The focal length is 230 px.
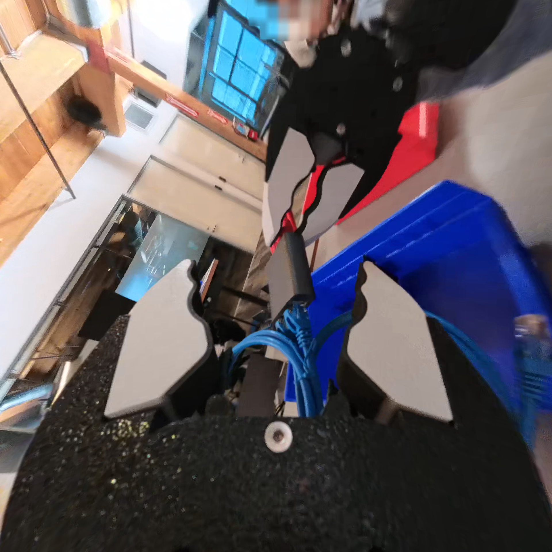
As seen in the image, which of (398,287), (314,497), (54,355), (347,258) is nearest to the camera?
(314,497)

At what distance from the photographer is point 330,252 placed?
605mm

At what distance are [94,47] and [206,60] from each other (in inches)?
99.90

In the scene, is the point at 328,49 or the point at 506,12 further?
the point at 328,49

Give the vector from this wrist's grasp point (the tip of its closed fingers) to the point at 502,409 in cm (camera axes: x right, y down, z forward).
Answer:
(5.7, 4.3, -8.5)

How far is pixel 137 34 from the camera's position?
12.306 ft

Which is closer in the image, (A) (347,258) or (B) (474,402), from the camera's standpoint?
(B) (474,402)

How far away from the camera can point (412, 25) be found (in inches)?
3.21

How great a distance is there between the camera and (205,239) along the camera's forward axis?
14.037 ft

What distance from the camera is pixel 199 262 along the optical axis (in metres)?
4.123

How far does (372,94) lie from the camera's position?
0.497 ft

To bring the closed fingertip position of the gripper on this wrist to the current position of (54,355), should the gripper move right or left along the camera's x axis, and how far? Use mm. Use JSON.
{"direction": "left", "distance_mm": 3255}

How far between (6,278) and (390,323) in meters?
4.409

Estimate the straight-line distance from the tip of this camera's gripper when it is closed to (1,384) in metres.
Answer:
4.267

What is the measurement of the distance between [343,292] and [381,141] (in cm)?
31.1

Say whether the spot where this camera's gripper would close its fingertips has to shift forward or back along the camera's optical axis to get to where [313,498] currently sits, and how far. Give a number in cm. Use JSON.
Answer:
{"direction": "back", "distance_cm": 10.2}

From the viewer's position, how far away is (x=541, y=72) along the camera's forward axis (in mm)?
298

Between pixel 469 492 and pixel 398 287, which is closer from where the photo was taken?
pixel 469 492

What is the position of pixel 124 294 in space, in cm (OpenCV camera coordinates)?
(-228.8, 27.6, 350.1)

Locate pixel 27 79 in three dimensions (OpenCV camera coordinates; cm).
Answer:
(-258.1, -204.0, 240.5)

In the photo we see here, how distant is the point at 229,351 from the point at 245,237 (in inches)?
180.51

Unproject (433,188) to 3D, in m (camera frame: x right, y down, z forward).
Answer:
(0.171, -0.095, 0.253)

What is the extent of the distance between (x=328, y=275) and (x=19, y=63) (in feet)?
13.273

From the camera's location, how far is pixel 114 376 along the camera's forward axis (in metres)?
0.065

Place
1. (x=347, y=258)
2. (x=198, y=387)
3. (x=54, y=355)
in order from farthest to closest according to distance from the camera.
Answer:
1. (x=54, y=355)
2. (x=347, y=258)
3. (x=198, y=387)

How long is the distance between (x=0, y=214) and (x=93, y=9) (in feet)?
8.601

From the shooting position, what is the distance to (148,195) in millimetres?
4011
